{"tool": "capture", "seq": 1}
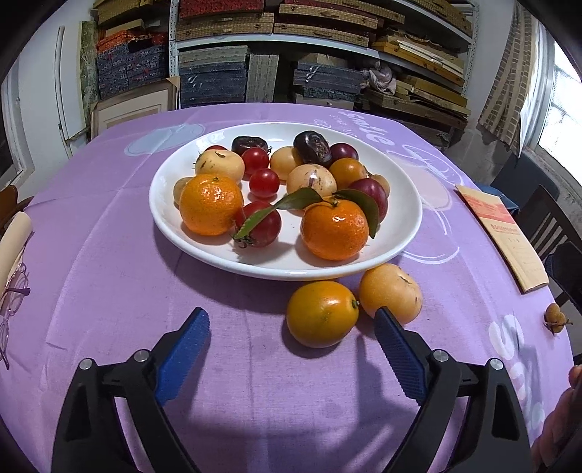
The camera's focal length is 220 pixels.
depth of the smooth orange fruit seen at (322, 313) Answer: 10.4 cm
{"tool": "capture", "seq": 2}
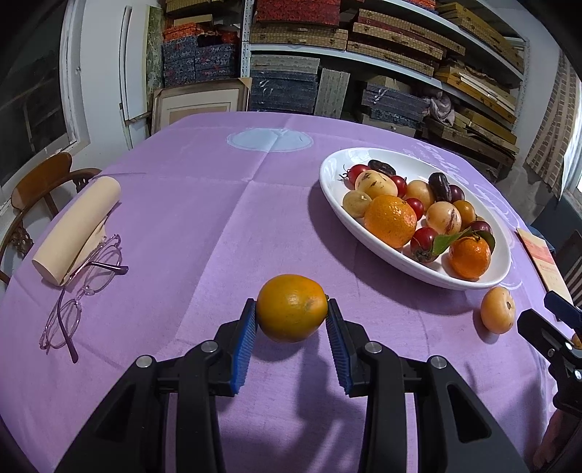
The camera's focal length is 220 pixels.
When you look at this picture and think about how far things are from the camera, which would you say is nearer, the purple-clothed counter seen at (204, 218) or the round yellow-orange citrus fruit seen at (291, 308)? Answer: the round yellow-orange citrus fruit
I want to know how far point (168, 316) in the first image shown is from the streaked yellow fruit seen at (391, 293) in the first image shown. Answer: 14.0 cm
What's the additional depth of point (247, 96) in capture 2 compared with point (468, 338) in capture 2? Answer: 87.0 cm
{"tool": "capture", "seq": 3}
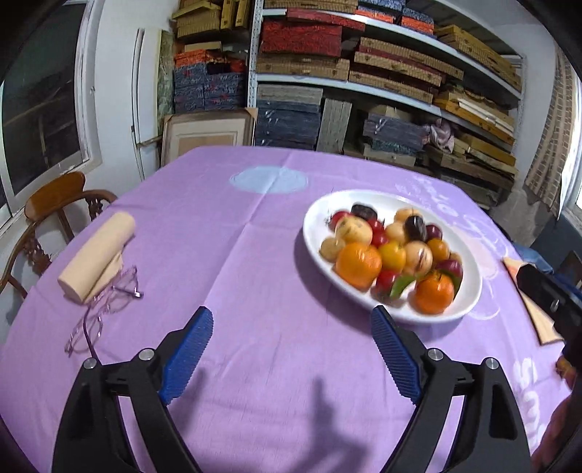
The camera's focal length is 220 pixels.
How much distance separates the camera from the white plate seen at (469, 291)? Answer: 20.8 cm
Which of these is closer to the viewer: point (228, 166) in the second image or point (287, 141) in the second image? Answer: point (228, 166) in the second image
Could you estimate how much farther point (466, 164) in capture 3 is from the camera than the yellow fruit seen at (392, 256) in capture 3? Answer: 79.0 cm
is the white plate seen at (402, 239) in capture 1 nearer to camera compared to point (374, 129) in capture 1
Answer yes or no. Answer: yes
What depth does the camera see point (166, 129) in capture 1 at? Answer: 36.9 cm
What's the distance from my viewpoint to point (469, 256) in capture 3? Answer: 25.3 cm
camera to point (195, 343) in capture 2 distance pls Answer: 12.7 cm
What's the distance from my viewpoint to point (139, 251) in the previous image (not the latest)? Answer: 17.5 cm
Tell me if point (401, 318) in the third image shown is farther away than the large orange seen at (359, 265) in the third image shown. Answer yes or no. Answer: no
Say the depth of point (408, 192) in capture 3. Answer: 49.4 cm
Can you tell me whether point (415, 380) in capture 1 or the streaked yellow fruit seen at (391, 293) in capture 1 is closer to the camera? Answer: point (415, 380) in capture 1
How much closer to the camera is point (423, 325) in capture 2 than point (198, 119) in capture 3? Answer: 100.0 cm
